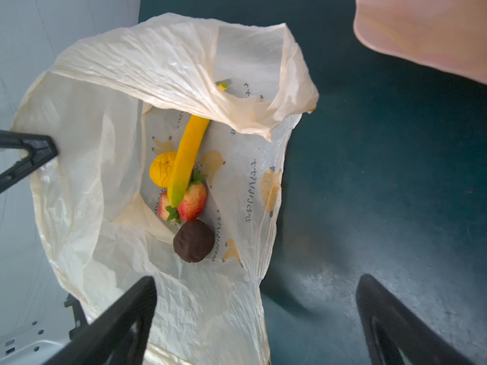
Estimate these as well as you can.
If each half of the frame held a separate inventory, which half's inventory, left or right, would contain the mouth lifted? Left.
Suppose the orange round fruit at pixel (161,170) and the mouth lifted traded spots. Would the orange round fruit at pixel (161,170) then be farther from the camera than the mouth lifted? No.
A time-of-flight sensor at the camera times light round trips. Which gives the shorter round trip: the mouth lifted or the dark brown ball? The mouth lifted.
With col = int(2 * x / width), which index would the mouth lifted get, column 0 or column 1? Column 0.
